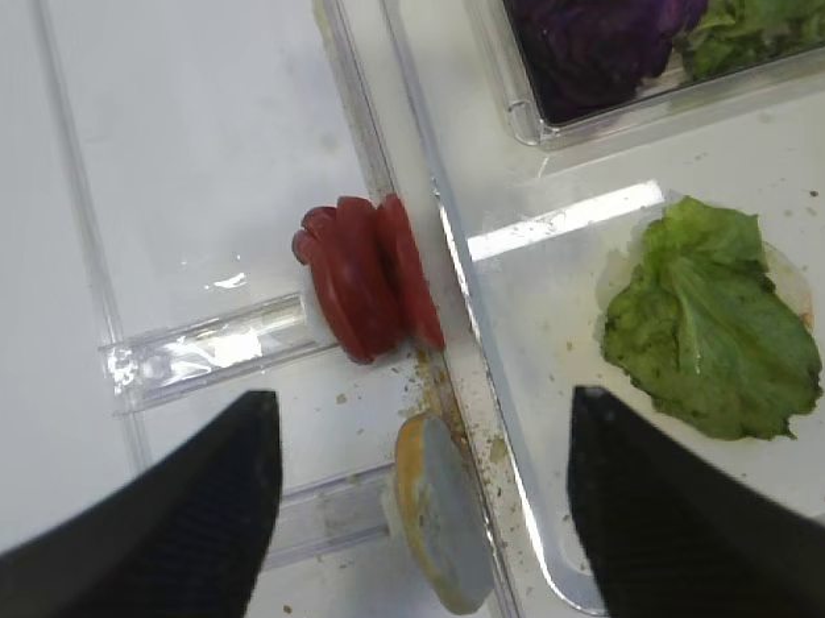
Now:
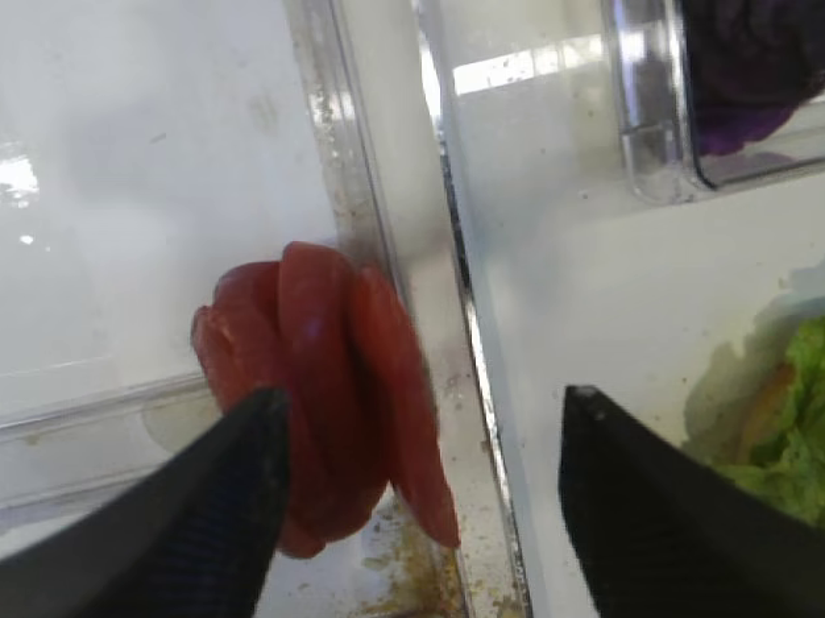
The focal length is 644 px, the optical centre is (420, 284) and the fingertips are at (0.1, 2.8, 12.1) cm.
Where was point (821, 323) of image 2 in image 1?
[661, 221]
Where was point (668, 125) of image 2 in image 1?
[527, 98]
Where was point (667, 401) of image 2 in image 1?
[583, 289]
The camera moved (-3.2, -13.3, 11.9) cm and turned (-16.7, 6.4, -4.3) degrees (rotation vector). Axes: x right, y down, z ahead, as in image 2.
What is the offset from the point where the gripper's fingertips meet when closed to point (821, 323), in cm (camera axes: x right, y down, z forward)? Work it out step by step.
In image 1: (661, 221)
Lens distortion: small
Corrected for the turn = (661, 221) rotated by (16.7, -6.4, 4.3) degrees = (607, 43)
Shift in y = 43 - 323 = -280 px
Pixels from centre = 43 - 284 = -241 px
Depth = (focal length * move down - pixels from centre * move ahead) / shift = (644 * (-13.3) - (-241) * 11.9) / (-280) = (-8565.2 - (-2867.9)) / (-280) = -5697.3 / (-280) = 20.3 cm
Right of the camera = (x - centre x) * depth / focal length = (821 - 420) * 20.3 / 644 = 12.6 cm
Down from the camera = (y - centre y) * depth / focal length = (323 - 284) * 20.3 / 644 = 1.2 cm
Offset = (right, down, depth) - fingertips = (12.6, 1.2, 20.3) - (0.1, 2.8, 12.1) = (12.5, -1.6, 8.2) cm
Would the fingertips close on that exact spot? no
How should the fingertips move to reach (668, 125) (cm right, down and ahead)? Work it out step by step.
In image 1: (527, 98)
Lens distortion: small
Corrected for the turn = (527, 98) rotated by (16.7, -6.4, 4.3) degrees = (486, -119)
Shift in y = -119 - 125 = -244 px
Pixels from centre = -119 - 284 = -403 px
Depth = (focal length * move down - pixels from centre * move ahead) / shift = (644 * (-13.3) - (-403) * 11.9) / (-244) = (-8565.2 - (-4795.7)) / (-244) = -3769.5 / (-244) = 15.4 cm
Right of the camera = (x - centre x) * depth / focal length = (668 - 420) * 15.4 / 644 = 5.9 cm
Down from the camera = (y - centre y) * depth / focal length = (125 - 284) * 15.4 / 644 = -3.8 cm
Offset = (right, down, depth) - fingertips = (5.9, -3.8, 15.4) - (0.1, 2.8, 12.1) = (5.8, -6.6, 3.3) cm
Would the fingertips close on that exact spot? no
